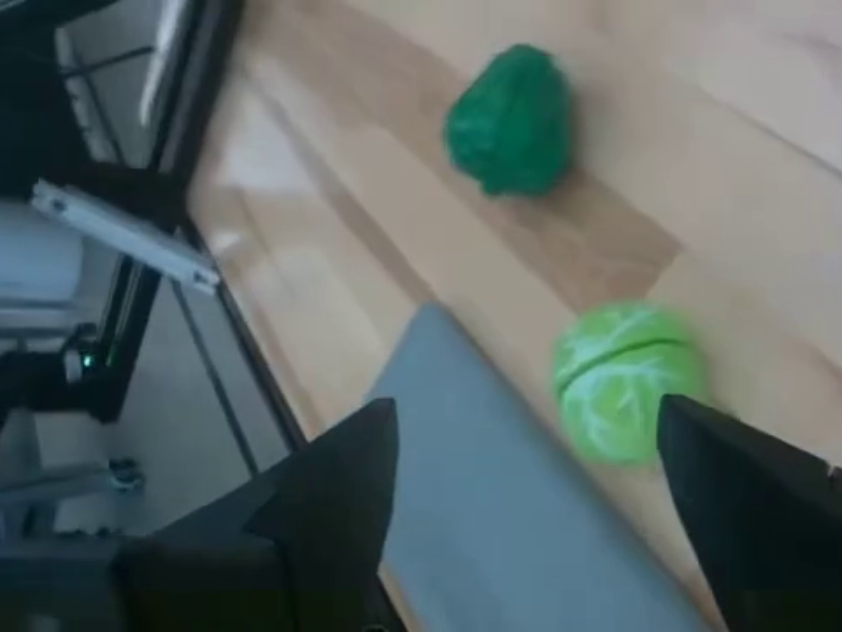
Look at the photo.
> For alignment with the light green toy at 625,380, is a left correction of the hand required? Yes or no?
No.
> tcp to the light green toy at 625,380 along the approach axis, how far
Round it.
5cm.
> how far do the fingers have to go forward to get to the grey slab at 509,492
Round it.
9cm.
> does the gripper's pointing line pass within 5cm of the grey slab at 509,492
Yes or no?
No.
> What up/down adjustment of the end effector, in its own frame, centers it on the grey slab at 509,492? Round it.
Down by 9cm.
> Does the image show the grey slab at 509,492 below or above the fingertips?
Below.
